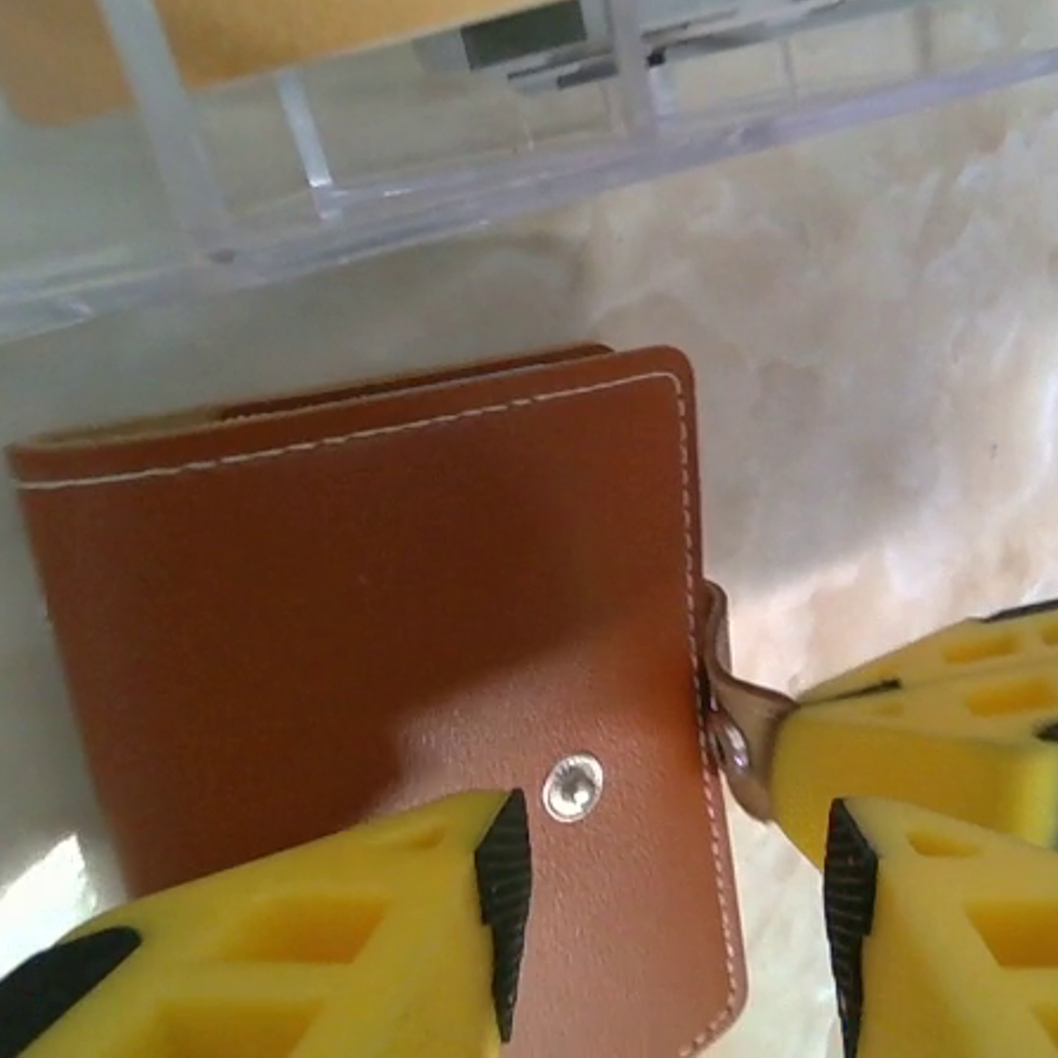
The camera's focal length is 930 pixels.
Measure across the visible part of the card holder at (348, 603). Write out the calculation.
Real size ~ 7.2 cm
Edge pixels: (87, 762), (704, 693)
Size in the image = sqrt((704 - 87)**2 + (762 - 693)**2) = 621 px
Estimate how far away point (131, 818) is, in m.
0.087
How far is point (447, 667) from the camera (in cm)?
10.3
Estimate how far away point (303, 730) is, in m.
0.093
